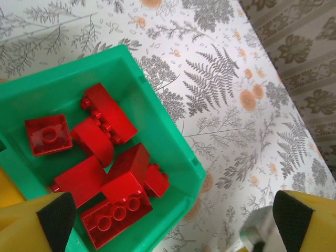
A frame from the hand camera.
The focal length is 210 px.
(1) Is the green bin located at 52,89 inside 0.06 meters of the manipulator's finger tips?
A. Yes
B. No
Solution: B
